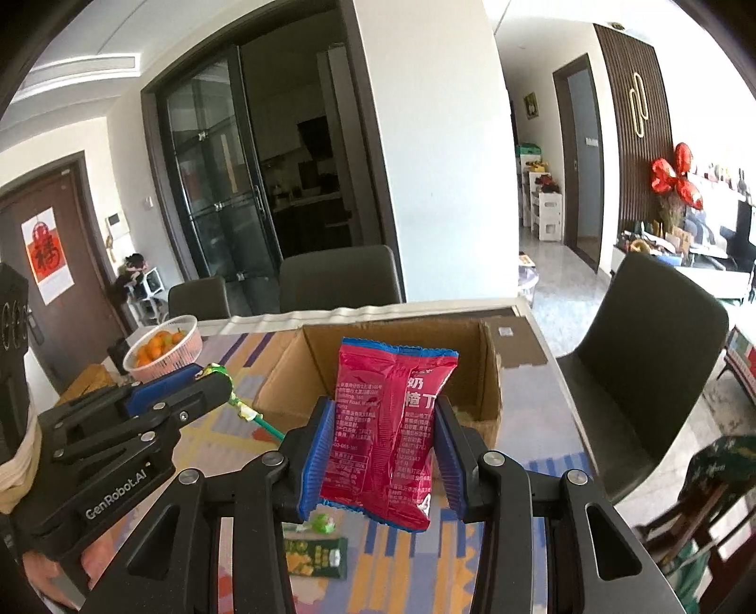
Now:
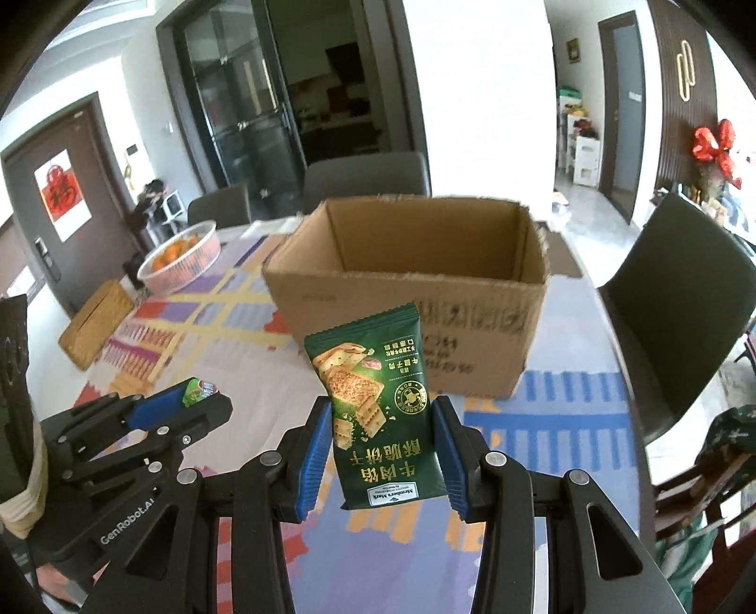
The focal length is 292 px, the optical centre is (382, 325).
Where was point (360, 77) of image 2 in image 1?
[329, 152]
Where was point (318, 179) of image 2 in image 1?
[293, 269]
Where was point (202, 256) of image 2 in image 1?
[186, 352]
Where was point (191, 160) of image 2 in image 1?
[169, 238]
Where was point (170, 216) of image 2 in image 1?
[150, 293]
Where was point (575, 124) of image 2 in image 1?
[537, 181]
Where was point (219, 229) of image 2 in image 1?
[199, 323]
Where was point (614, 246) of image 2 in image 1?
[584, 299]
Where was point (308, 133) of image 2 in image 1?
[281, 211]
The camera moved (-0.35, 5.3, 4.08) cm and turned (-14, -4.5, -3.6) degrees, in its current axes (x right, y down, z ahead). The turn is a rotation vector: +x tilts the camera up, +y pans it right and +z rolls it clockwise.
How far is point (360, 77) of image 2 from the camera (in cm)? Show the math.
Match in image 1: (329, 152)
Lens distortion: too large to triangulate
Estimated depth ≈ 249.4 cm
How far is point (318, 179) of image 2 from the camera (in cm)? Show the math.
Match in image 1: (293, 269)
Lens distortion: too large to triangulate
Estimated depth ≈ 75.1 cm
